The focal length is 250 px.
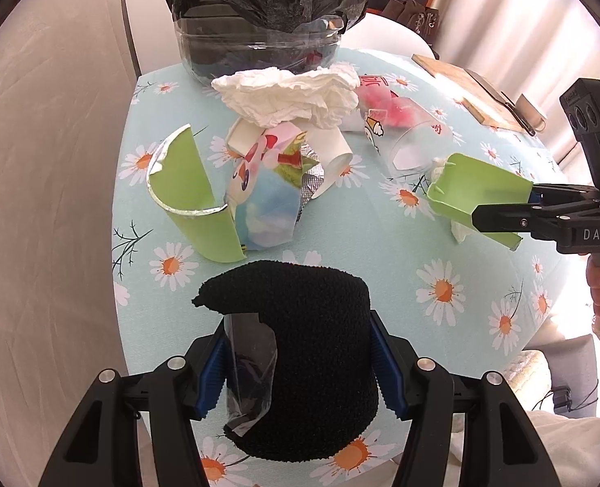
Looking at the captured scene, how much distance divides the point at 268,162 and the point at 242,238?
5.9 centimetres

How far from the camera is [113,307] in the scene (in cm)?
43.7

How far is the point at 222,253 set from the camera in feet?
0.55

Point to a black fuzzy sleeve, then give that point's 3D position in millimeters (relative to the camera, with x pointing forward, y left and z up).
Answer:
(313, 354), at (78, -5, -37)

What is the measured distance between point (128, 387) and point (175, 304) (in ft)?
0.37

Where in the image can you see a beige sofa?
[44,191]

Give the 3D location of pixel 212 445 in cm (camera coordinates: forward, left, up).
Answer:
(12.8, 6.3, -14.4)

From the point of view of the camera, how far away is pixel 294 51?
0.749 feet

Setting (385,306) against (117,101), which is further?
(117,101)

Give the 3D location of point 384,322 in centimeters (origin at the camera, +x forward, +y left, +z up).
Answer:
(18.2, -6.6, -6.1)

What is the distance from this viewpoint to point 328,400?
0.07 m

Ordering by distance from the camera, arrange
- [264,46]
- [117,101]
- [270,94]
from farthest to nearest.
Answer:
[117,101] → [264,46] → [270,94]

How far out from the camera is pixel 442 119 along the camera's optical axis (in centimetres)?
32.5

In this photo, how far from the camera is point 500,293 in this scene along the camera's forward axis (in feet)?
0.67

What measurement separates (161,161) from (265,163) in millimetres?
64

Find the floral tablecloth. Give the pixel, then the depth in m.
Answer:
[382, 264], 0.202 m

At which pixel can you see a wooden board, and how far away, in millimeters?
(472, 89), 404 millimeters

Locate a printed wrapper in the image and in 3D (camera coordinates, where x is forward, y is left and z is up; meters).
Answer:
[268,191], at (0.150, 0.019, 0.032)

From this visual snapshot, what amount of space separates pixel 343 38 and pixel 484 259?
56.2 centimetres

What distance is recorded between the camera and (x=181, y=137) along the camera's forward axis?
134mm

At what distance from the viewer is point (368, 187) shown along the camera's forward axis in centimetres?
23.5

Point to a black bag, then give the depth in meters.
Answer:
[260,40], 0.202 meters

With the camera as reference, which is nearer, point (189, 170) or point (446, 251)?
point (189, 170)
